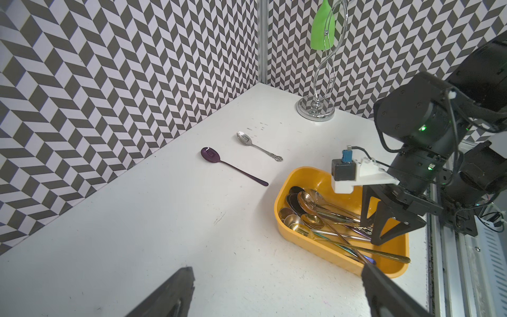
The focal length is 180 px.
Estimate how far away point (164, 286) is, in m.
0.075
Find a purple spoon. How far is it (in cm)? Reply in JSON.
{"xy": [208, 153], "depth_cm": 50.2}
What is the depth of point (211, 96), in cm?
64.2
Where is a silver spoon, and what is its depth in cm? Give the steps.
Position in the image: (245, 140)
Edges: (236, 134), (279, 161)
Size in the image = √((279 − 236)² + (161 − 134)²) = 51 px
Real size ≈ 15.8 cm
Distance from the camera = focal length × real size / size in the image = 180 × 15.8 / 51 = 55.8 cm
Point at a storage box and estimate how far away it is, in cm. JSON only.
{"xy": [307, 177], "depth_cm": 42.9}
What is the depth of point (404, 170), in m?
0.248
